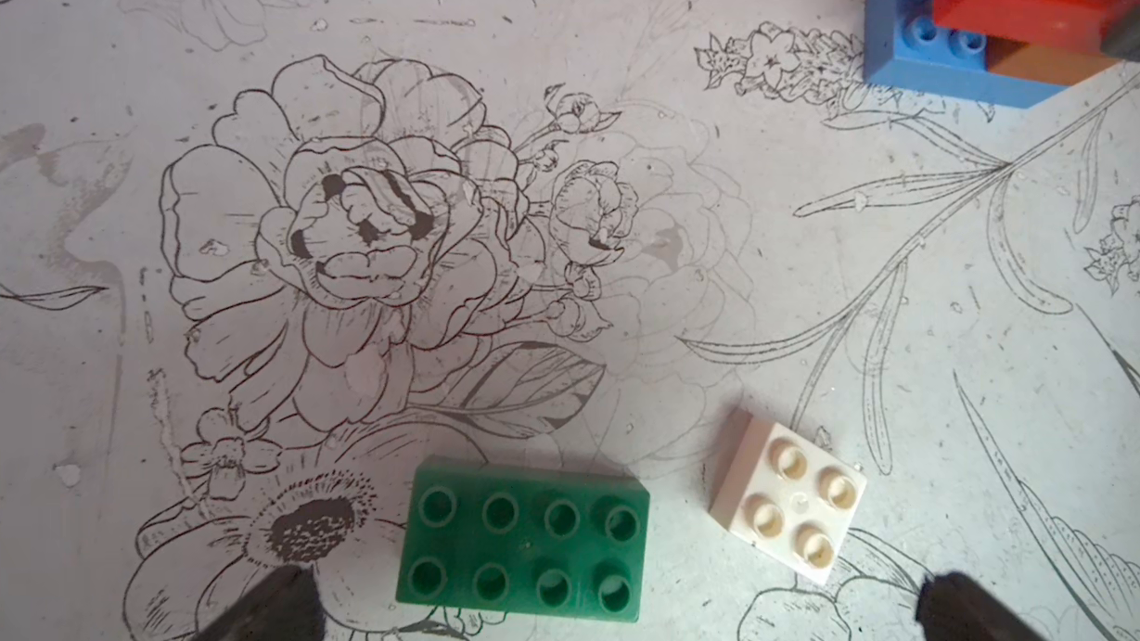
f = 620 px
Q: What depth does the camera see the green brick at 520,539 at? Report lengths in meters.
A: about 0.165 meters
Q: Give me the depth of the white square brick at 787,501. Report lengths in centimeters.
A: about 17.6 centimeters
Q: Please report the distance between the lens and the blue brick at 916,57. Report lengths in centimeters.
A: about 20.1 centimeters
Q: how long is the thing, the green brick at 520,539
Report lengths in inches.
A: about 2.5 inches
